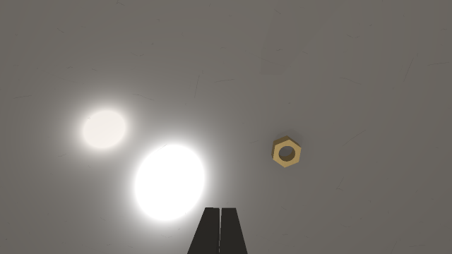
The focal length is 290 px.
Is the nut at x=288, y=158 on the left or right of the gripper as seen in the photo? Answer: Looks like right.
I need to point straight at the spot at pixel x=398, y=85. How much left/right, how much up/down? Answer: Correction is 12.5 centimeters right and 4.9 centimeters up.
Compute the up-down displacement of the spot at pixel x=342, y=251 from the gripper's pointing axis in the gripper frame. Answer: Move 9.2 centimeters down.
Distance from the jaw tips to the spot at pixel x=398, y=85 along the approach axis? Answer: 9.7 centimeters ahead.
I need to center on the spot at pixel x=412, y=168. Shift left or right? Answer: Right, no doubt.
